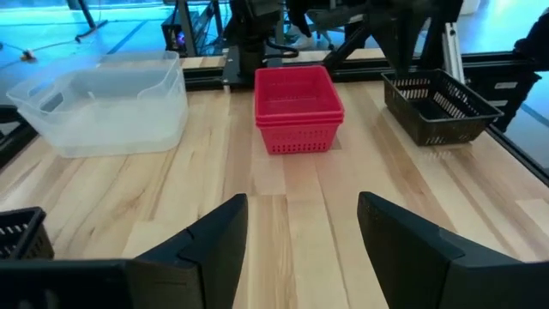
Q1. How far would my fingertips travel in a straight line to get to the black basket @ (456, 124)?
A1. 35.2 centimeters

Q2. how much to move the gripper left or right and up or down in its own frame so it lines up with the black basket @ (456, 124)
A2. right by 22.9 centimeters, down by 2.8 centimeters

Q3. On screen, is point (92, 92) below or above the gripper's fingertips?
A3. above

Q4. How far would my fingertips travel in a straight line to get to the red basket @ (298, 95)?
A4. 40.2 centimeters

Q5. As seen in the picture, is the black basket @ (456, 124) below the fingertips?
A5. no

